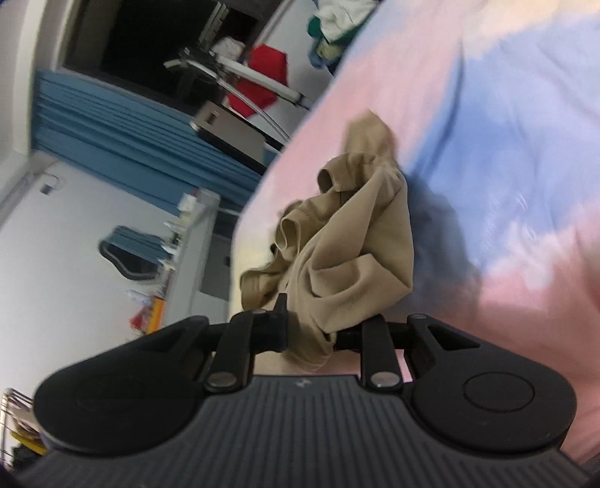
Find the depth of pixel 498,189. Answer: About 17.8 centimetres.
Which of these is closer to the viewer: pixel 339,149 or pixel 293,156? Answer: Pixel 339,149, by the look of it.
distance pixel 172,306 and pixel 149,91 Answer: My estimate is 178.1 centimetres.
Work out how far pixel 172,306 is from the camera's viewpoint. Answer: Around 121.0 centimetres.
How much distance separates the camera from pixel 149,91? Answer: 181.0 centimetres, roughly.
how much further back is pixel 418,246 compared to pixel 467,221 Answer: It's 3.9 centimetres deeper.
